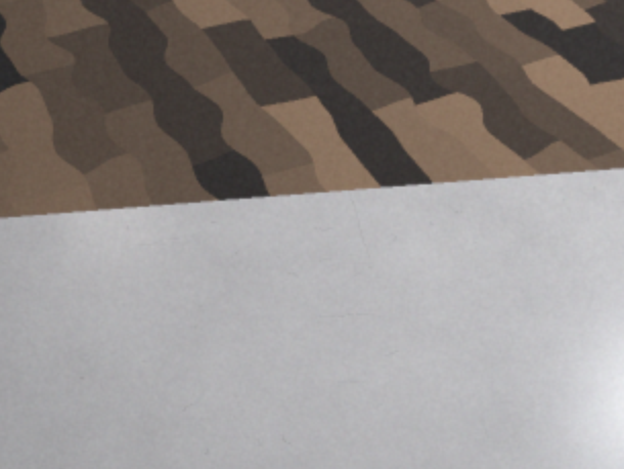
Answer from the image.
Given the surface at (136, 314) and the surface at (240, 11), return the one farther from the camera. The surface at (240, 11)
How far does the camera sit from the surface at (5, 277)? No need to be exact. 40 centimetres
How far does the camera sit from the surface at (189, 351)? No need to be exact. 37 centimetres
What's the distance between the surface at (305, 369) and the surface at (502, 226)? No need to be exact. 14 centimetres
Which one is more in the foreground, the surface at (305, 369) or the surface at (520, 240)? The surface at (305, 369)
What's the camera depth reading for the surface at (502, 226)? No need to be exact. 44 centimetres
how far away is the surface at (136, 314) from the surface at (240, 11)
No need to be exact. 29 centimetres
